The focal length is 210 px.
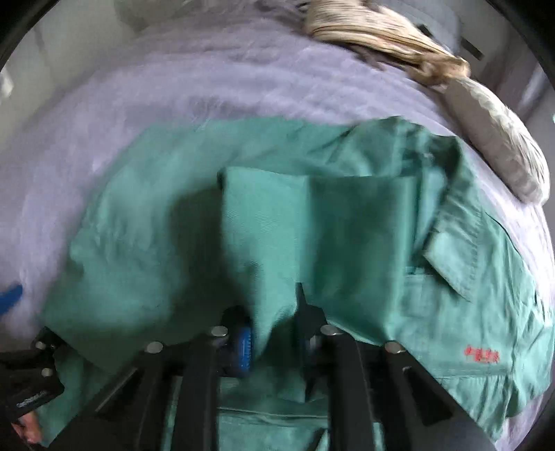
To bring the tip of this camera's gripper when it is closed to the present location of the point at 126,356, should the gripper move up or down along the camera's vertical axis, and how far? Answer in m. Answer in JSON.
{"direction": "down", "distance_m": 0.043}

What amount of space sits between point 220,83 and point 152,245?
0.222 meters

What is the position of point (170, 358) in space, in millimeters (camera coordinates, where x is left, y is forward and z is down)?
(37, 63, 45)

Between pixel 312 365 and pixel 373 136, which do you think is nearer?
pixel 312 365

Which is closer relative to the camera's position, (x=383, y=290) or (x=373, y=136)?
(x=383, y=290)

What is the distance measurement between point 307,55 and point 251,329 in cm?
39.8

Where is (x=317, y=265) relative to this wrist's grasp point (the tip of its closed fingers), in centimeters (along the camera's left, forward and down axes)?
(-2.7, 0.1, -1.8)

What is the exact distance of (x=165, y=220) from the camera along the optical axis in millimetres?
136

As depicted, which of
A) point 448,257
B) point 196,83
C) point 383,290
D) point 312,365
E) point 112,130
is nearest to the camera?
point 312,365

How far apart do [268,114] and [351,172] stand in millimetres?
104

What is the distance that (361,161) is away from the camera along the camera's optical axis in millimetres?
155

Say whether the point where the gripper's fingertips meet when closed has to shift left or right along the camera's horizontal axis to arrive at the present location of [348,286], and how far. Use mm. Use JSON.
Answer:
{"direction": "right", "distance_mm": 44}

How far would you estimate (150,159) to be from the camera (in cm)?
15.7

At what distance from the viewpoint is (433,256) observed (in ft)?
0.457

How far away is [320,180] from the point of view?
13.7 cm

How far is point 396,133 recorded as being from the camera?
6.11 inches

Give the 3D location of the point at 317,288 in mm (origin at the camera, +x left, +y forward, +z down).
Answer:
(-28, 126, 32)

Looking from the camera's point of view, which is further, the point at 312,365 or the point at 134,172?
the point at 134,172

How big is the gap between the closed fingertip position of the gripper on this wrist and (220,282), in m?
0.033

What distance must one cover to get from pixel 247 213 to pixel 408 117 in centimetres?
28.7

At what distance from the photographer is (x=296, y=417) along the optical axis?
89 millimetres

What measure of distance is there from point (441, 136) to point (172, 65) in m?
0.415

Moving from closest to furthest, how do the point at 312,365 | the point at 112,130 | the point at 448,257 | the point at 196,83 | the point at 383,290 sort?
1. the point at 312,365
2. the point at 383,290
3. the point at 448,257
4. the point at 112,130
5. the point at 196,83

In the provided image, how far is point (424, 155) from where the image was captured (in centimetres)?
16.4

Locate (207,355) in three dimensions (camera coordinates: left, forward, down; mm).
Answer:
(22, 63, 41)

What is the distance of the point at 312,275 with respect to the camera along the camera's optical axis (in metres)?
0.129
